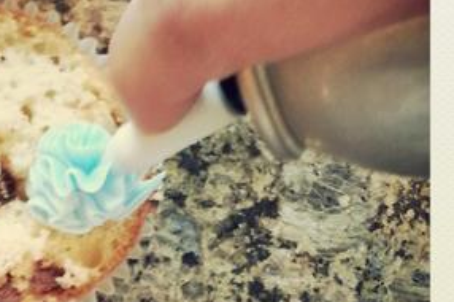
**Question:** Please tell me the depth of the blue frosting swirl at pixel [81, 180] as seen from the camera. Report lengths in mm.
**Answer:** 260

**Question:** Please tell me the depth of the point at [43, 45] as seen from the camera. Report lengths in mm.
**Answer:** 270

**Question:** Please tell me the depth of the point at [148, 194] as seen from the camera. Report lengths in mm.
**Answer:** 264

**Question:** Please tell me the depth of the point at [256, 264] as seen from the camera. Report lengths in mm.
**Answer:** 269

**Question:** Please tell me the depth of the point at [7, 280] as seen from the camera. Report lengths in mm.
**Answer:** 265

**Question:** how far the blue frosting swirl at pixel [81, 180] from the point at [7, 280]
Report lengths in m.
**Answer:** 0.026

